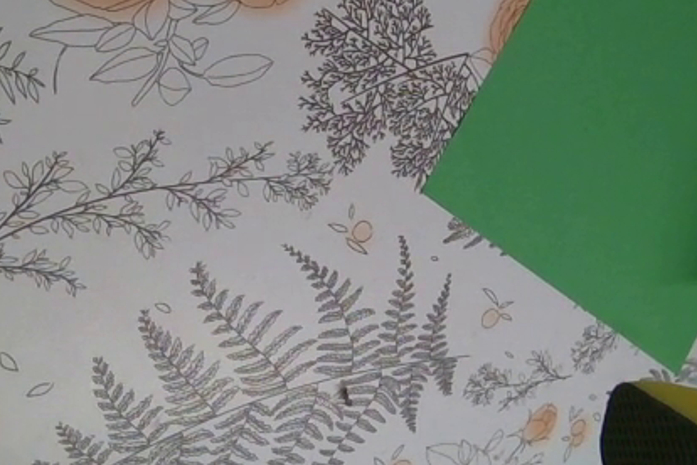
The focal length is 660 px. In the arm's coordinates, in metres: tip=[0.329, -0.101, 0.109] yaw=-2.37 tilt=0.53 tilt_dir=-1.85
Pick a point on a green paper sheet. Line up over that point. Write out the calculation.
Green paper sheet: pixel (625, 145)
Going straight down, the gripper lands at: (120, 242)
Offset right in the image ≈ 0.202 m
Offset up in the image ≈ 0.010 m
Image right, in the arm's axes = (cos(yaw), sin(yaw)) = (cos(-2.37), sin(-2.37)) = (-0.717, -0.697)
Image up, in the arm's axes = (-sin(yaw), cos(yaw)) = (0.697, -0.717)
Move = offset right · image right + offset up · image up = 0.202 · (-0.717, -0.697) + 0.010 · (0.697, -0.717) = (-0.138, -0.148) m
Goal = tip + move = (0.329, -0.101) + (-0.138, -0.148) = (0.191, -0.249) m
Distance to move = √((-0.138)² + (-0.148)²) = 0.202 m
Lined up to begin with (within 0.02 m)? 0.202 ≥ 0.02, so no
